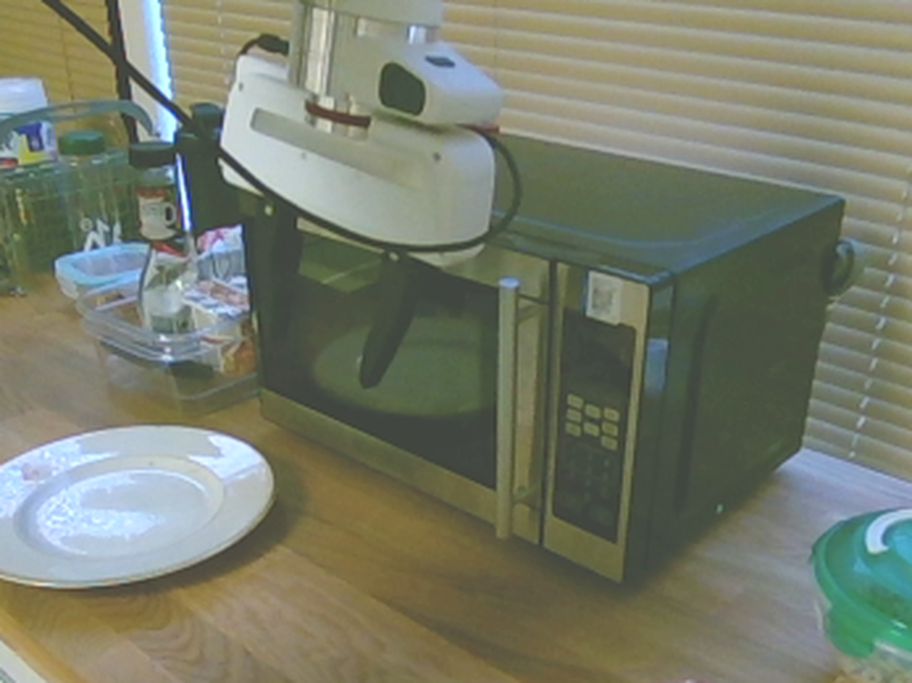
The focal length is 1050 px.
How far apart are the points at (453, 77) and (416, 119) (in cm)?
3.4
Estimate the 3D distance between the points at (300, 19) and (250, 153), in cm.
10.7
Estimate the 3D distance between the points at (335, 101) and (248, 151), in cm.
9.3
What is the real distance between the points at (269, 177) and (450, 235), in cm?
14.6
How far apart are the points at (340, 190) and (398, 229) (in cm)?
4.9
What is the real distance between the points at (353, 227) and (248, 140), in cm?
9.8
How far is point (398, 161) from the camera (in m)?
0.60
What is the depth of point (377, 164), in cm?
60.9
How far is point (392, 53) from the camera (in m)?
0.57
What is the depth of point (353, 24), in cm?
56.4
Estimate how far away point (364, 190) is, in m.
0.62
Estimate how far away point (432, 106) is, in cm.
55.5
